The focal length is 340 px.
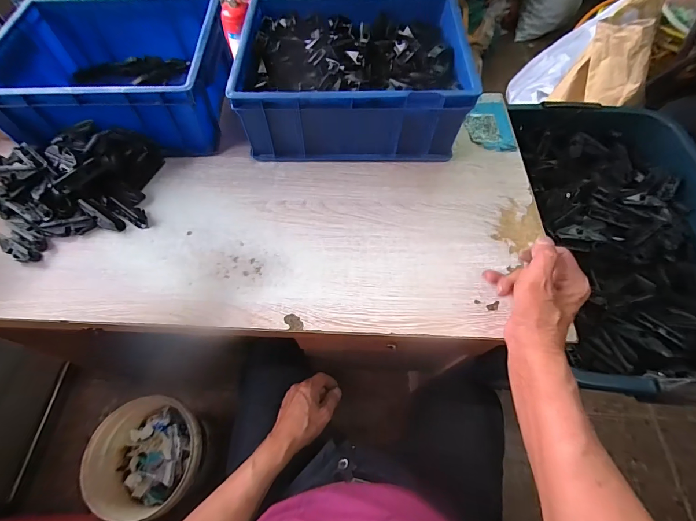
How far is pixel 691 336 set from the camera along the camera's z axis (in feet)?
1.793

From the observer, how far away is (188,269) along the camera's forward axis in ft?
1.519

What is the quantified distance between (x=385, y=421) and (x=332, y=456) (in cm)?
69.0

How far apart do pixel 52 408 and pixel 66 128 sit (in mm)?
1015

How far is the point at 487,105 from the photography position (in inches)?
24.32

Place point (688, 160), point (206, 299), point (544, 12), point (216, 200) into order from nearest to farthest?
point (206, 299) < point (216, 200) < point (688, 160) < point (544, 12)

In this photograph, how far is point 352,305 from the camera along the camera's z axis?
0.442m

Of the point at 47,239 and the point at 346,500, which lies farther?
the point at 47,239

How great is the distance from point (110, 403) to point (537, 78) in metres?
2.297

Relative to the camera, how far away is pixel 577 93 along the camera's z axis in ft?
4.354

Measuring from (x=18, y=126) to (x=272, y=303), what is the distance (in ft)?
1.581

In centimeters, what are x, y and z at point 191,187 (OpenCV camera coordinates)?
(-25.0, -11.7, 52.0)

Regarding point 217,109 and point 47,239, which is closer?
point 47,239

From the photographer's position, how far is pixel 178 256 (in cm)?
46.9

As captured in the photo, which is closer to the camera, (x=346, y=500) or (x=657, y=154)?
(x=346, y=500)

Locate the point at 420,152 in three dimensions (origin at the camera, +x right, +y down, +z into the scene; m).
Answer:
(0.113, -0.171, 0.541)

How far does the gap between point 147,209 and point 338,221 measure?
29.3cm

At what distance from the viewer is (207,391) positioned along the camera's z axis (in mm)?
1125

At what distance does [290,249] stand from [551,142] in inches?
23.38

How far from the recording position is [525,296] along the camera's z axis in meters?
0.372

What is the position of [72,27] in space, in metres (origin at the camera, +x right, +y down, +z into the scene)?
(-0.500, -0.423, 0.571)

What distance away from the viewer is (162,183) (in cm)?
51.7

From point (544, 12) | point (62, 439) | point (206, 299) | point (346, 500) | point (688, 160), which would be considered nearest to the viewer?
point (346, 500)
